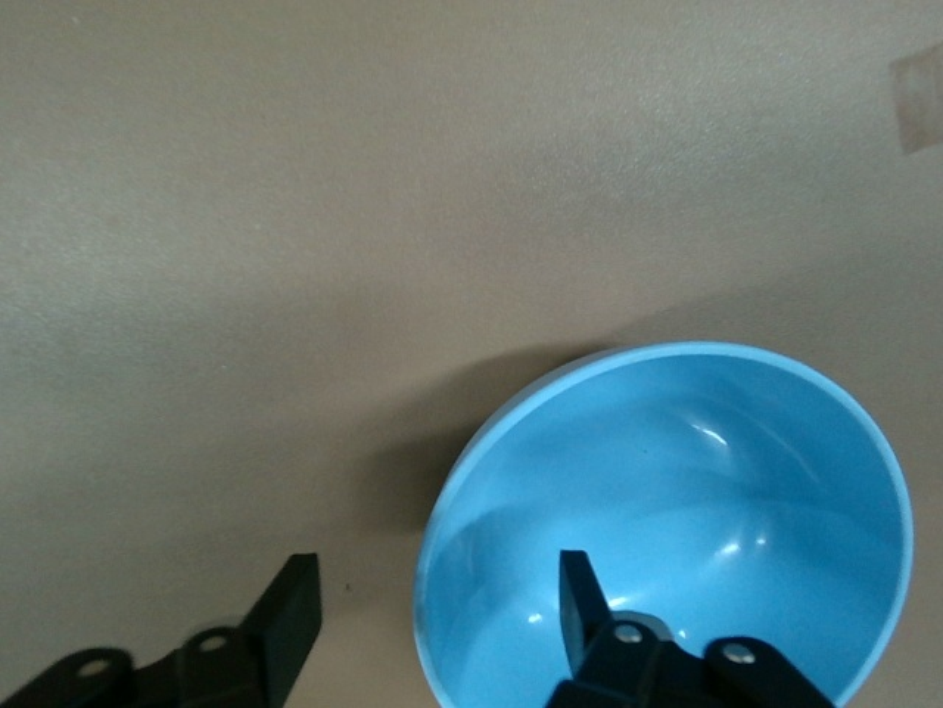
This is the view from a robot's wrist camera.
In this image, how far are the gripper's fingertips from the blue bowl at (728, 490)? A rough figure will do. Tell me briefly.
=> It measures 10 cm.
